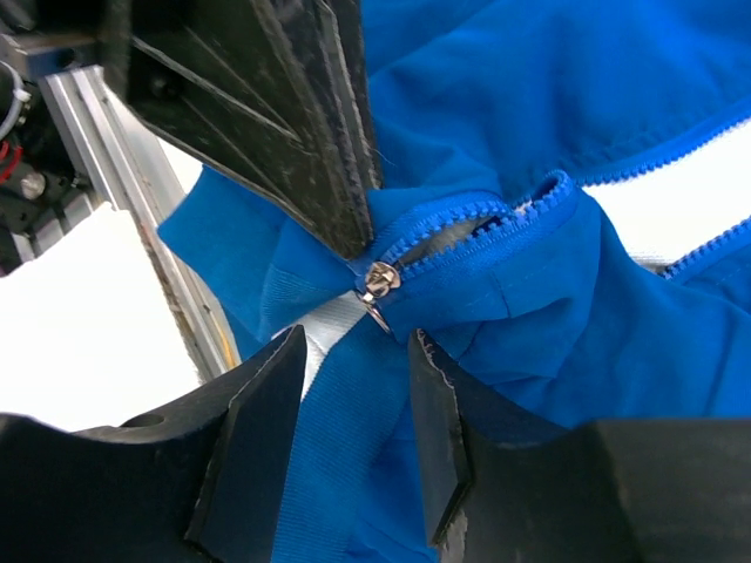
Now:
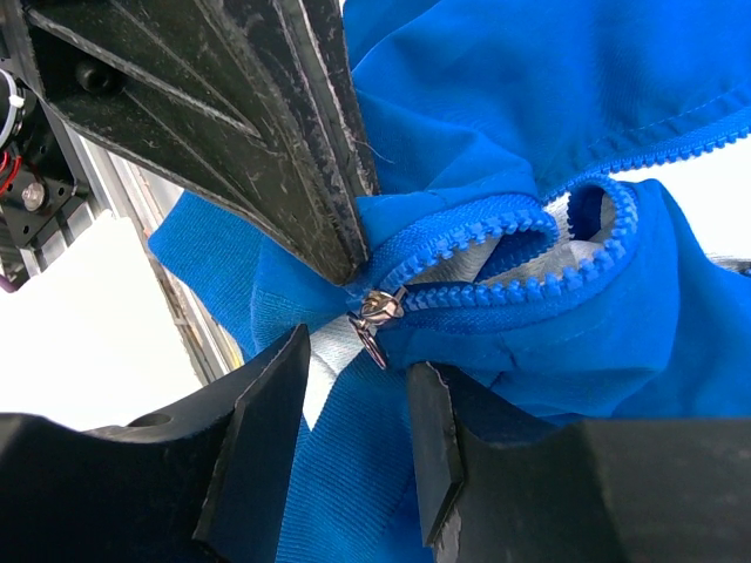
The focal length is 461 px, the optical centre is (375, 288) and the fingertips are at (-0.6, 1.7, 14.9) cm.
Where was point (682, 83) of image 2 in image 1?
[613, 122]
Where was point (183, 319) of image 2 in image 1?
[176, 306]
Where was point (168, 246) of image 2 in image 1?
[177, 234]
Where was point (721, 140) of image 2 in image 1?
[643, 168]
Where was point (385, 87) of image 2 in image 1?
[382, 109]
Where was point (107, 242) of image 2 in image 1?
[105, 231]
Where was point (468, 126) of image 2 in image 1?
[449, 143]
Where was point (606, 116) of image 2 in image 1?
[557, 145]
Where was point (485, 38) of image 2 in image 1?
[464, 77]
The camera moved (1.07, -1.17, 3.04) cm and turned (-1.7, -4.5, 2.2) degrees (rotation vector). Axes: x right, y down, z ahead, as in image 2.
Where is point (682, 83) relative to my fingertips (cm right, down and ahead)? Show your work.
In image 1: (613, 122)
Lens distortion: small
Without the rotation = (613, 122) rotated by (1.7, 4.5, -2.2) degrees = (657, 88)
Shift in x = 657 − 682 = -25 px
Pixels from centre = 657 − 375 = 282 px
Depth = (focal length × move right − pixels from centre × move ahead) / shift = (461 × 1.07 − 282 × 3.04) / (-25) = (493.27 − 857.28) / (-25) = -364.01 / (-25) = 14.6 cm
Right of the camera ≈ 9.9 cm
Down from the camera ≈ -6.6 cm
From the fingertips = (right, down, depth) − fingertips = (9.9, -6.6, 14.6) − (-0.6, 1.7, 14.9) = (10.5, -8.3, -0.3) cm
Between the fingers? no
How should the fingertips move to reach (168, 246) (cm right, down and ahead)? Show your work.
In image 1: (177, 234)
Lens distortion: small
Without the rotation = (177, 234) rotated by (1.7, 4.5, -2.2) degrees = (216, 229)
Shift in x = 216 − 168 = 48 px
Pixels from centre = 216 − 375 = -159 px
Depth = (focal length × move right − pixels from centre × move ahead) / shift = (461 × 1.07 − (-159) × 3.04) / 48 = (493.27 − (-483.36)) / 48 = 976.63 / 48 = 20.3 cm
Right of the camera = (x − centre x) × depth / focal length = (168 − 375) × 20.3 / 461 = -9.1 cm
Down from the camera = (y − centre y) × depth / focal length = (246 − 288) × 20.3 / 461 = -1.8 cm
From the fingertips = (right, down, depth) − fingertips = (-9.1, -1.8, 20.3) − (-0.6, 1.7, 14.9) = (-8.5, -3.5, 5.4) cm
Between the fingers? no
